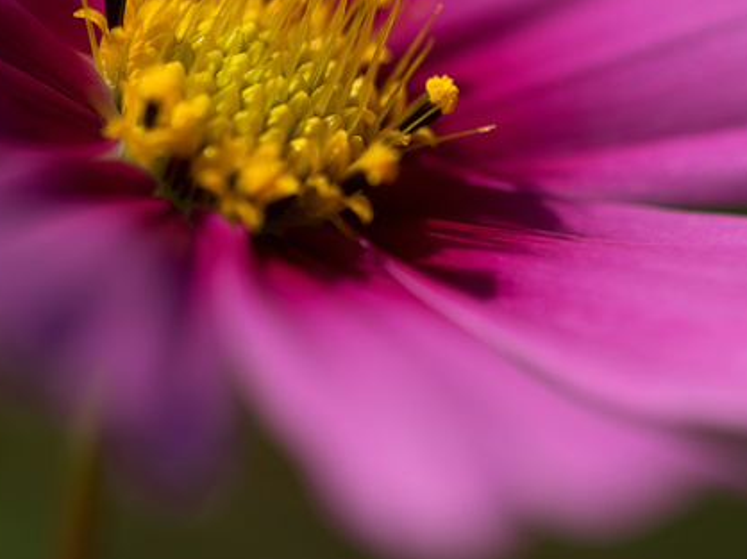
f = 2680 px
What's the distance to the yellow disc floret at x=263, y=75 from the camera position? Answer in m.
0.102m
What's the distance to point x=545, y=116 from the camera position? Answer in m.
0.106m
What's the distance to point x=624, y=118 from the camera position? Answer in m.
0.105m
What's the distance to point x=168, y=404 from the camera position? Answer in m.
0.077m
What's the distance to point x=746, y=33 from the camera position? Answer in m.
0.104m
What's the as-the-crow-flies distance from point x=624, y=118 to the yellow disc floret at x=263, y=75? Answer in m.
0.014m
